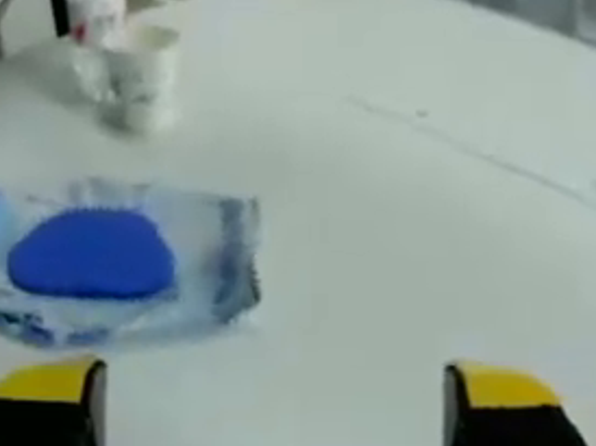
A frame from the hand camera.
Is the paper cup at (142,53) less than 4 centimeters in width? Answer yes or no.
no
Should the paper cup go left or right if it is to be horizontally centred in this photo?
right
